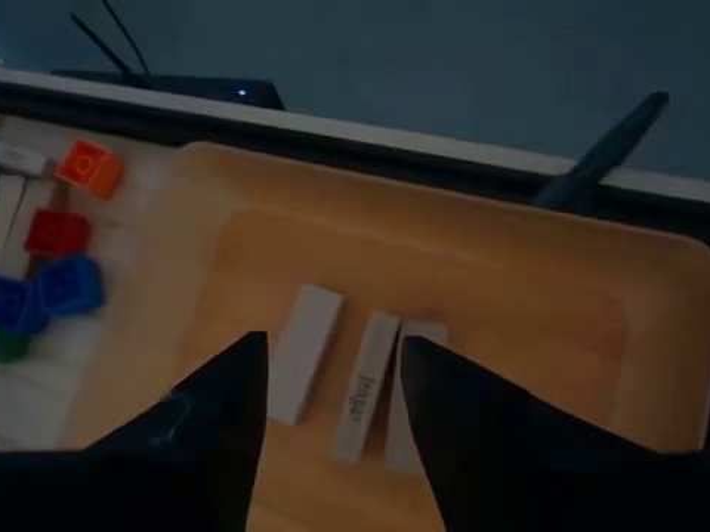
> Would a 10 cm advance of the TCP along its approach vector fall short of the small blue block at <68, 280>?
yep
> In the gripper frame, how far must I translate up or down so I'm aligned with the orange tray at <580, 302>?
down 4.7 cm
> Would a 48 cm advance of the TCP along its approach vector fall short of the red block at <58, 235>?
nope
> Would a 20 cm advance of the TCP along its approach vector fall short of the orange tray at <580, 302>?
nope
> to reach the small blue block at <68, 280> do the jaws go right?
nope
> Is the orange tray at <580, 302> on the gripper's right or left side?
right
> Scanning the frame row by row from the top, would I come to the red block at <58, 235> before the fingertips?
yep
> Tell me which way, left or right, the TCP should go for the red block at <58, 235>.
left
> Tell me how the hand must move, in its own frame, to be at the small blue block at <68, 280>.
left 15.6 cm, down 5.9 cm, forward 19.0 cm
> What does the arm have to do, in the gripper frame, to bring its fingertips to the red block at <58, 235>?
left 17.0 cm, down 3.6 cm, forward 21.3 cm
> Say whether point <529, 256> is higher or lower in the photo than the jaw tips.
higher
